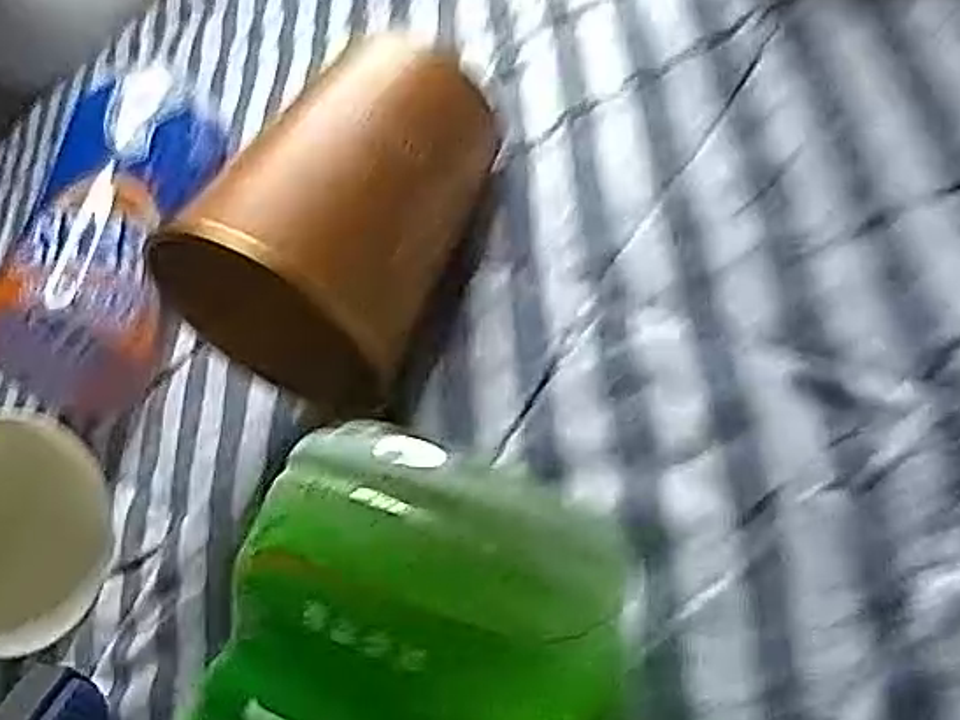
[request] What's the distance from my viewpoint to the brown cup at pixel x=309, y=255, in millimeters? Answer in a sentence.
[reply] In camera coordinates, the brown cup at pixel x=309, y=255 has a depth of 238 mm.
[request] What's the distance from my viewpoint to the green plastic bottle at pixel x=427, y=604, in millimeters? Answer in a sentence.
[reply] In camera coordinates, the green plastic bottle at pixel x=427, y=604 has a depth of 157 mm.
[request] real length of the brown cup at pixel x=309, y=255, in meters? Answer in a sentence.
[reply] In the real world, the longest dimension of the brown cup at pixel x=309, y=255 is about 0.099 m.
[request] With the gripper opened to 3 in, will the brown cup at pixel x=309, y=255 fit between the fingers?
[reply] Yes.
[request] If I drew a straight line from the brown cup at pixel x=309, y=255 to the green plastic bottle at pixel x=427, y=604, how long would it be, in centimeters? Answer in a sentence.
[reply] Taking depth into account, the brown cup at pixel x=309, y=255 and the green plastic bottle at pixel x=427, y=604 are 10.6 cm apart.
